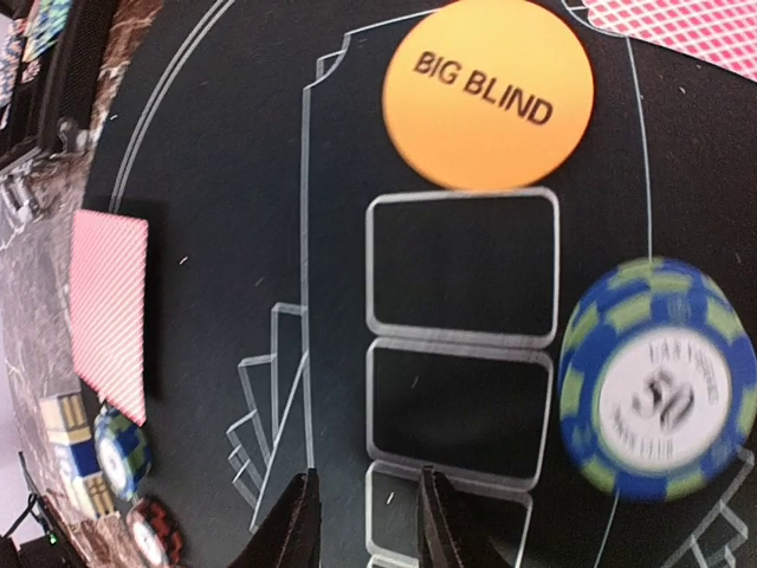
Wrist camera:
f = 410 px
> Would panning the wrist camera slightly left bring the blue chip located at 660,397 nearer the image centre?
no
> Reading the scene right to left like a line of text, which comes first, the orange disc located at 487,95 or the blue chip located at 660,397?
the blue chip
